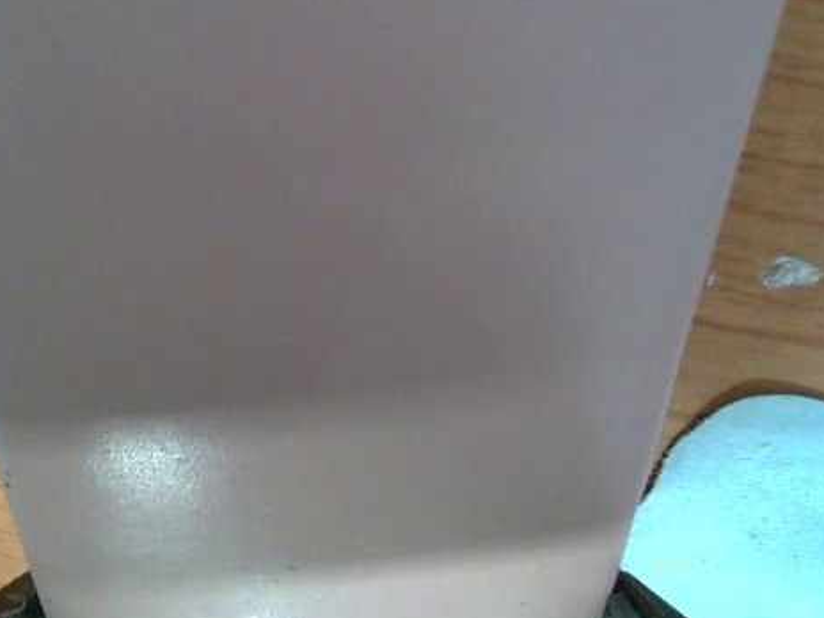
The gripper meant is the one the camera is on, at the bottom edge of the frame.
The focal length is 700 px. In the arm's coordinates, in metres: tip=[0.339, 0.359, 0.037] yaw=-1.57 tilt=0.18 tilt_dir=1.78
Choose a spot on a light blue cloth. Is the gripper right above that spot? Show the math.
Light blue cloth: pixel (760, 528)
Spot straight below the gripper: (331, 593)
Gap right in the image: about 0.063 m
Gap up in the image: about -0.002 m
Image right, in the arm's axes = (cos(yaw), sin(yaw)) = (cos(-1.57), sin(-1.57)) = (0.001, -1.000)
Image up, in the arm's axes = (-sin(yaw), cos(yaw)) = (1.000, 0.001)
Move = gap right * image right + gap up * image up = 0.063 * (0.001, -1.000) + (-0.002) * (1.000, 0.001) = (-0.002, -0.063) m
Goal = tip + move = (0.339, 0.359) + (-0.002, -0.063) = (0.337, 0.296) m
Length of the move = sqrt((-0.002)^2 + (-0.063)^2) = 0.063 m
Lined up (within 0.02 m)? 0.063 >= 0.02, so no
